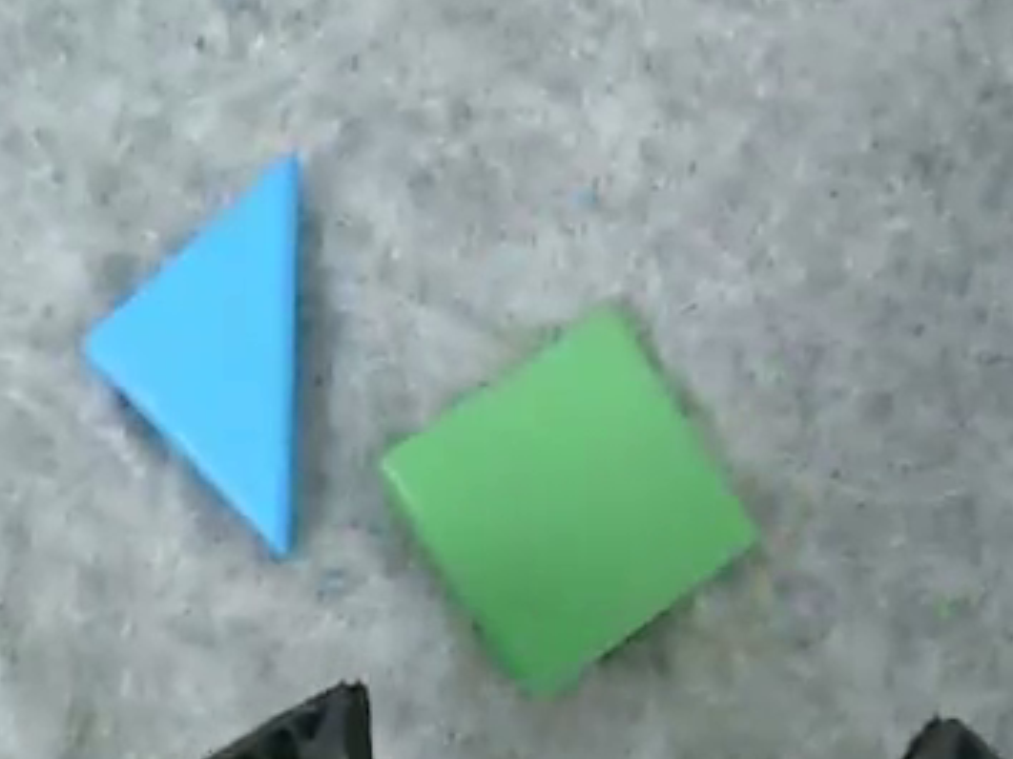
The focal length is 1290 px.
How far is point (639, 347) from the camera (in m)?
0.16
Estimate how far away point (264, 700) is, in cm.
16.2
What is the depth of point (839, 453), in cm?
17.2
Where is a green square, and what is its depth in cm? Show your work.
Pixel: (570, 496)
Opposite edges: (446, 588), (690, 423)
Apparent span = sqrt((690 - 446)**2 + (588 - 423)**2) = 295 px
Actual span ~ 3.6 cm
Distance from the camera = focal length * actual span / apparent span = 1290 * 3.6 / 295 = 15.7 cm
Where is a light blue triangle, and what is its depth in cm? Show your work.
Pixel: (227, 368)
Opposite edges: (87, 355), (299, 355)
Apparent span = 299 - 87 = 212 px
Actual span ~ 2.4 cm
Distance from the camera = focal length * actual span / apparent span = 1290 * 2.4 / 212 = 14.6 cm
